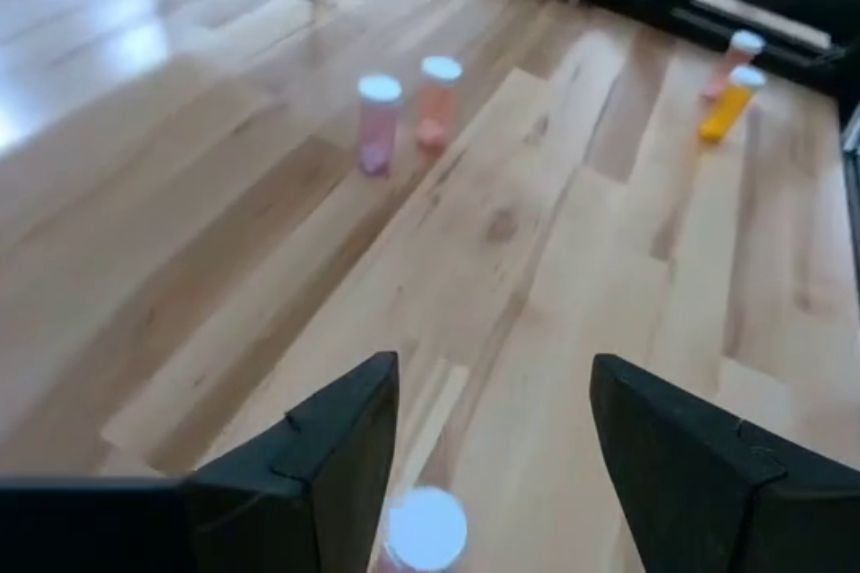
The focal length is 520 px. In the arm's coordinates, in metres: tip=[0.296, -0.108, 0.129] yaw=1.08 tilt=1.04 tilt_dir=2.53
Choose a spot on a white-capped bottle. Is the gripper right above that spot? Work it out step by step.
White-capped bottle: at (421, 528)
Where the gripper would land: (439, 500)
Gap right in the image ≈ -0.005 m
Gap up in the image ≈ -0.010 m
Image right, in the arm's axes = (cos(yaw), sin(yaw)) = (cos(1.08), sin(1.08)) = (0.471, 0.882)
Image up, in the arm's axes = (-sin(yaw), cos(yaw)) = (-0.882, 0.471)
Move = gap right × image right + gap up × image up = -0.005 × (0.471, 0.882) + (-0.010) × (-0.882, 0.471) = (0.006, -0.009) m
New position = tip + move = (0.296, -0.108) + (0.006, -0.009) = (0.302, -0.117) m
Length of the move = √(0.006² + (-0.009)²) = 0.011 m
Lined up (within 0.02 m)? 0.011 < 0.02, so yes
